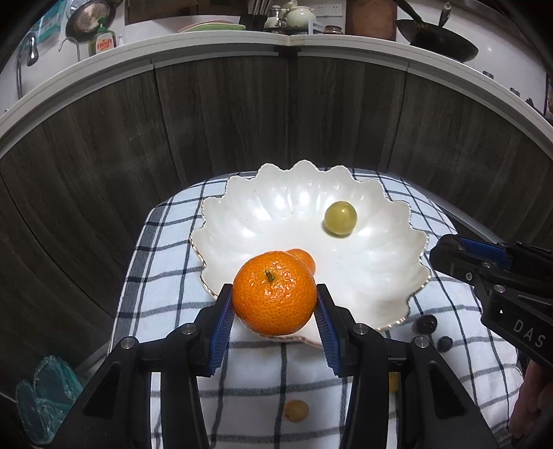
**Question:** To bring the checked cloth at pixel [262, 373] to the white scalloped bowl at pixel [371, 270], is the motion to the right or to the left in the image?
**Answer:** right

**Question:** Check this for me: is the big orange mandarin at pixel [273, 287] narrower than 2.3 inches? (yes/no)
**Answer:** yes

**Question:** Depth from the camera, the checked cloth at pixel [262, 373] as reference: is the big orange mandarin at pixel [273, 287] farther or closer?
**Answer:** closer

